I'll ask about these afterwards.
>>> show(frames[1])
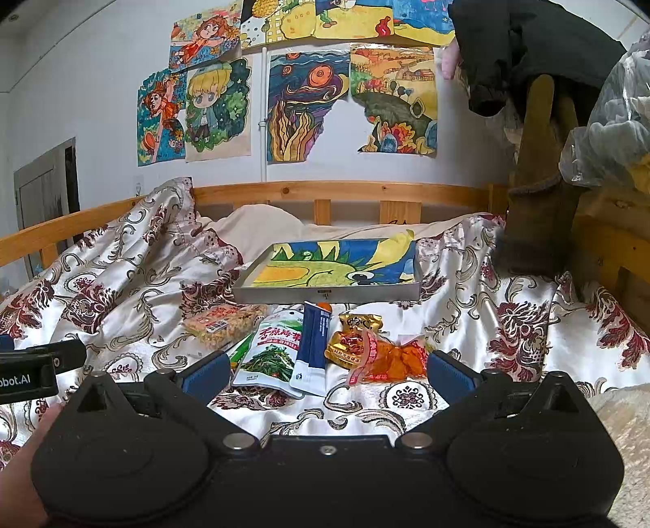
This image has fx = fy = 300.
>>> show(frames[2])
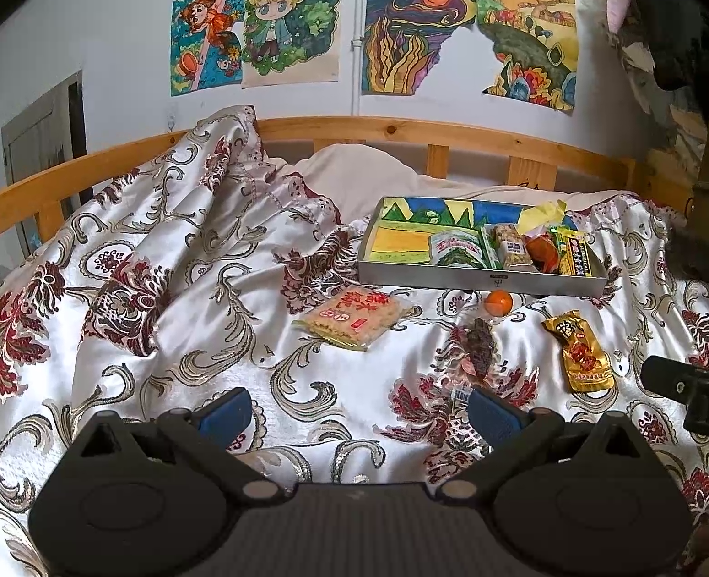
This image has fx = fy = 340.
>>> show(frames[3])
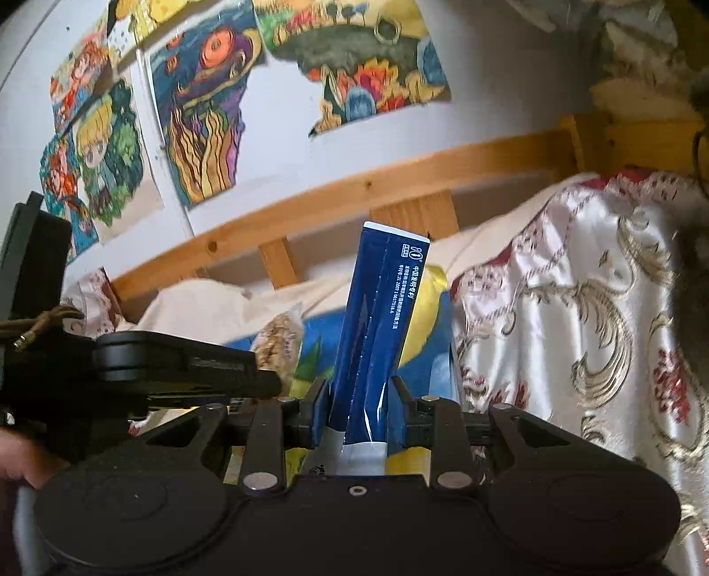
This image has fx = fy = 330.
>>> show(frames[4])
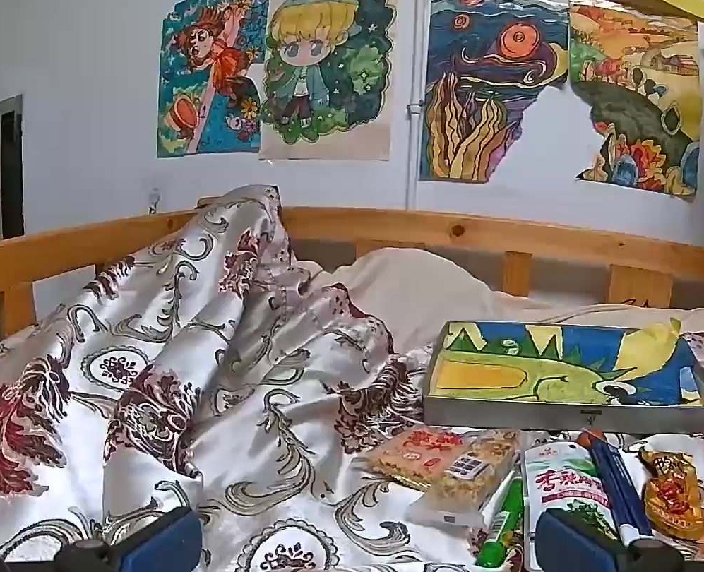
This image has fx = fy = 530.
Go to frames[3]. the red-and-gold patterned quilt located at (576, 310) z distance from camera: 8.5 in
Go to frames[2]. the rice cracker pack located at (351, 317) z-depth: 13.4 in
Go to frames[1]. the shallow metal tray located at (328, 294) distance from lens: 21.0 in
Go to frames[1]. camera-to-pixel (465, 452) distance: 1.9 in
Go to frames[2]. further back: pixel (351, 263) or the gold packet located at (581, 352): pixel (351, 263)
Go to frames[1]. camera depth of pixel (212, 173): 37.0 in
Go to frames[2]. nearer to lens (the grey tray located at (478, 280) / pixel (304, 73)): the grey tray located at (478, 280)
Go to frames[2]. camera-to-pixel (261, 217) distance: 20.8 in
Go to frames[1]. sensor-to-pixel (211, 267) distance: 26.4 in
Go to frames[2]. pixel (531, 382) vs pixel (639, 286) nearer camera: pixel (531, 382)
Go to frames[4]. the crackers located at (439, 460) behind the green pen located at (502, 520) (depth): 2.9 in
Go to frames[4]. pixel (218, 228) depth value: 29.6 in
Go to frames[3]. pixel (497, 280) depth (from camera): 12.5 in
